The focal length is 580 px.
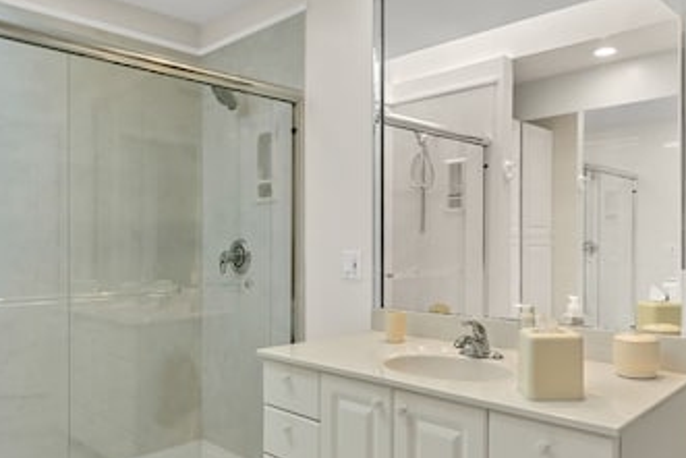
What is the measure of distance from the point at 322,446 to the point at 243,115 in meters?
1.75

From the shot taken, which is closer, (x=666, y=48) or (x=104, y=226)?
(x=666, y=48)

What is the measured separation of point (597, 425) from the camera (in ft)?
3.55

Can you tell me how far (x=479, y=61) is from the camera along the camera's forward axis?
2040 mm

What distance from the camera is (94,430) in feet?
9.03

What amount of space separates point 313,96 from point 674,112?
155 centimetres

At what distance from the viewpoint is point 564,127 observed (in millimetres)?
1756

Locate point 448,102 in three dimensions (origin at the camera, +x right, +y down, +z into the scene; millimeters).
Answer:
(405, -468, 2146)

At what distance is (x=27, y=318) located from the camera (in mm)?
2657

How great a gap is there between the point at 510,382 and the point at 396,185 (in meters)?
1.02

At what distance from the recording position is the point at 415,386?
4.75ft

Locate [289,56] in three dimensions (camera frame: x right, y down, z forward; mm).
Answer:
(-236, -806, 2814)

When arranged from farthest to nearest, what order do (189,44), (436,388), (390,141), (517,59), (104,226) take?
(189,44), (104,226), (390,141), (517,59), (436,388)

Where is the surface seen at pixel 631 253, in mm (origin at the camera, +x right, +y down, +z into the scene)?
(843, 73, 1593)

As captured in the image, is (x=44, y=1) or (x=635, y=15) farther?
(x=44, y=1)

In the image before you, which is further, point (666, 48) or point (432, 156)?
point (432, 156)

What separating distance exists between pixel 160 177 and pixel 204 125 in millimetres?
342

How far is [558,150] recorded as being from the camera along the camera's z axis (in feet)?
5.81

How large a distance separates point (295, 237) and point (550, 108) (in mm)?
1350

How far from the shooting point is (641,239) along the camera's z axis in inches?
62.1

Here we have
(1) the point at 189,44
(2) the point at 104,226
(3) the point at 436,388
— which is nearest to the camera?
(3) the point at 436,388

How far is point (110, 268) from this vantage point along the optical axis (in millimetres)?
2831

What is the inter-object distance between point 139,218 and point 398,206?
1.38 meters
